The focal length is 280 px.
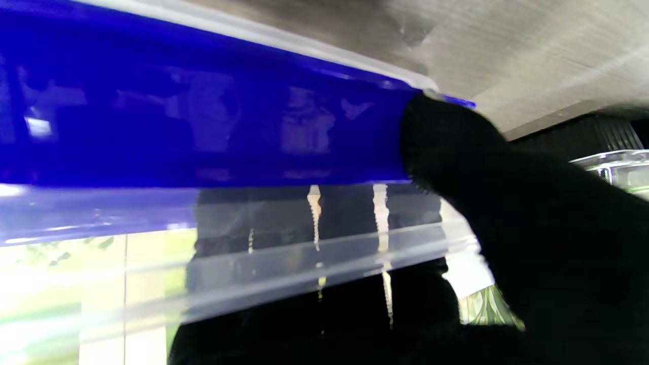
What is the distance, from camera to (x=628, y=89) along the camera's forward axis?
0.16 meters

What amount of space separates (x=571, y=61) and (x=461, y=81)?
4.5cm

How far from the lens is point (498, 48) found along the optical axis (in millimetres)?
99

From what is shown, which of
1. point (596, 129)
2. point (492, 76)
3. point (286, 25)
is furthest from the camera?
point (596, 129)

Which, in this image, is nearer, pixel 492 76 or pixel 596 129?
pixel 492 76

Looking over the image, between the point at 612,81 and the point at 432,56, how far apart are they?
4.69 inches

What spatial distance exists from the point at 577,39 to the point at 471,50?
4.0 cm

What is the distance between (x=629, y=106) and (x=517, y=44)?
0.17m

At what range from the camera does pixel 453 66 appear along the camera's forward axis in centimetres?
10.8

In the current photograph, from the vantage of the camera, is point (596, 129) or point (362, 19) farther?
point (596, 129)

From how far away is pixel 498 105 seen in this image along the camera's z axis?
0.15 meters

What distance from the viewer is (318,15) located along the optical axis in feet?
0.24

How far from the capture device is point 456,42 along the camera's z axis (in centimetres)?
9.3

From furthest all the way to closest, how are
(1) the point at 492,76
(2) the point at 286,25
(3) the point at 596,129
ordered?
(3) the point at 596,129
(1) the point at 492,76
(2) the point at 286,25

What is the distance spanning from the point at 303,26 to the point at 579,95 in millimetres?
170

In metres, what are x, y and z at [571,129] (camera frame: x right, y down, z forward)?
(0.184, -0.039, 0.209)

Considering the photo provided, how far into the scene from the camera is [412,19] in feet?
0.26

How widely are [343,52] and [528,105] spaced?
13.5cm

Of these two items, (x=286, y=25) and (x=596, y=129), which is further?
(x=596, y=129)

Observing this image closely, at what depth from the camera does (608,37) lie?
0.10 meters

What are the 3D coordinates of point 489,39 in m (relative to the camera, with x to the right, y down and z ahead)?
(0.054, -0.048, 0.094)

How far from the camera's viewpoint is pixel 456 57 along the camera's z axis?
0.336 feet

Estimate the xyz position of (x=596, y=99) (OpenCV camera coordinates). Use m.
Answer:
(0.161, -0.049, 0.166)
